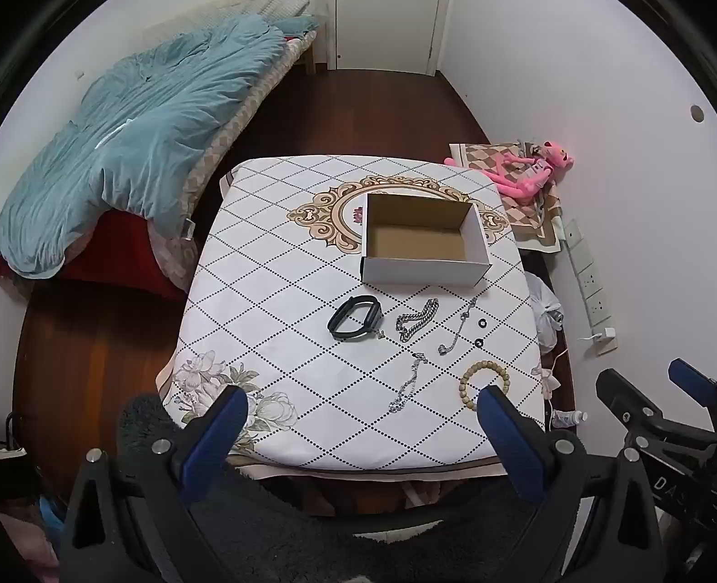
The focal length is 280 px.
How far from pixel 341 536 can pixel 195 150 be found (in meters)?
0.767

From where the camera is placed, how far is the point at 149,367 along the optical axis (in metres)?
0.745

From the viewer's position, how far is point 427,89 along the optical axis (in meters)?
1.729

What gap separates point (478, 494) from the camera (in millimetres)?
314

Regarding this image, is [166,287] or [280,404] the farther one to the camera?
[166,287]

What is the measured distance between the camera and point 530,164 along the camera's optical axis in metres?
0.801

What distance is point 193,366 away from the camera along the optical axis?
1.127 ft

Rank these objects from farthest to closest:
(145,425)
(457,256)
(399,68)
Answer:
(399,68) > (457,256) > (145,425)

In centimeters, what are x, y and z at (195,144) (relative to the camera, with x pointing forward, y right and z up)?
(51.3, -38.5, 35.3)

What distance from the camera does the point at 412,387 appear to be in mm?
348

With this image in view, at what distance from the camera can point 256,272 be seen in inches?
16.50

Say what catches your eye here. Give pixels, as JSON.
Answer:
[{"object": "wooden bead bracelet", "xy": [470, 383]}]

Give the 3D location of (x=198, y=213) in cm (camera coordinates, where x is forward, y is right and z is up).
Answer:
(65.3, -43.6, 21.9)

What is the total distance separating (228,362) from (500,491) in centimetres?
43.5

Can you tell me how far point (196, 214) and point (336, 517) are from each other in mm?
770

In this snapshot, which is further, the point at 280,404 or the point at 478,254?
the point at 478,254

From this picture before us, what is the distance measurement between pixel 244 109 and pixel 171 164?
438 mm

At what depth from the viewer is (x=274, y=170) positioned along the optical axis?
0.532m
